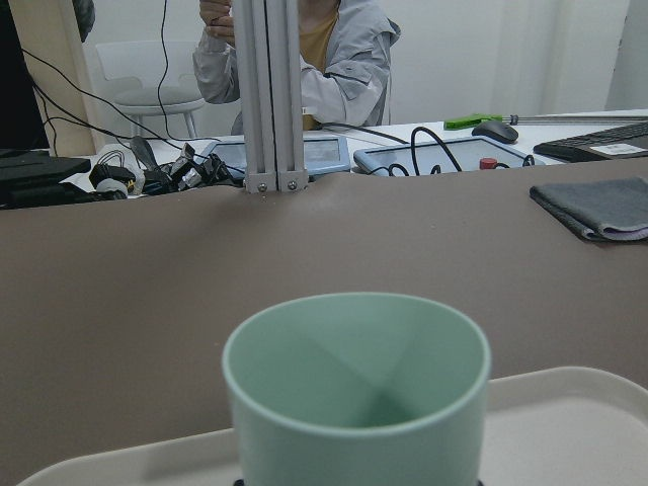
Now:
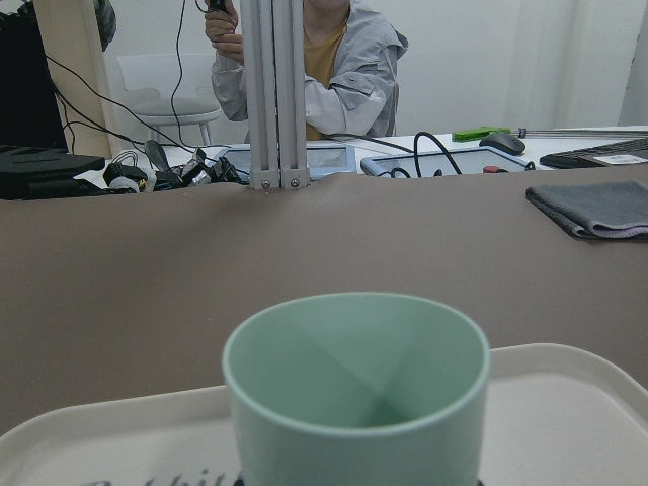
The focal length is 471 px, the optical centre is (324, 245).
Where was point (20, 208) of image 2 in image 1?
[4, 218]
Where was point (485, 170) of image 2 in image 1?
[482, 163]
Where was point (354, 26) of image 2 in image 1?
[346, 13]
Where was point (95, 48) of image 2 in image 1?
[74, 39]
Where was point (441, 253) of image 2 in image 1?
[450, 261]
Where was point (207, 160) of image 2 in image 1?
[196, 156]
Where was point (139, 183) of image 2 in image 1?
[127, 185]
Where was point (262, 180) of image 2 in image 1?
[259, 183]
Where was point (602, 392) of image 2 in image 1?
[632, 418]
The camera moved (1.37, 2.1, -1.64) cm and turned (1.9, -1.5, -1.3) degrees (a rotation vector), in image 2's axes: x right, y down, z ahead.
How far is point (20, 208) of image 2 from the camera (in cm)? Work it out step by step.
Match in image 1: (4, 218)
Lens distortion: small
With the camera's turn undone = (4, 218) rotated by (-1.9, 1.5, 1.3) degrees = (23, 227)
Shift in y = 227 - 208 = 19 px
Pixels from centre = 227 - 245 = -18 px
Depth = (focal length · move down - pixels from centre · move ahead) / shift = (471 · 2.1 - (-18) · (-1.64)) / 19 = (989.1 - 29.52) / 19 = 959.58 / 19 = 50.5 cm
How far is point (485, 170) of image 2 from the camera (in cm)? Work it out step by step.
Match in image 1: (482, 163)
Lens distortion: small
With the camera's turn undone = (482, 163) rotated by (-1.9, 1.5, 1.3) degrees = (497, 182)
Shift in x = 497 - 485 = 12 px
Pixels from centre = 497 - 324 = 173 px
Depth = (focal length · move right - pixels from centre · move ahead) / shift = (471 · 1.37 - 173 · (-1.64)) / 12 = (645.27 - (-283.72)) / 12 = 928.99 / 12 = 77.4 cm
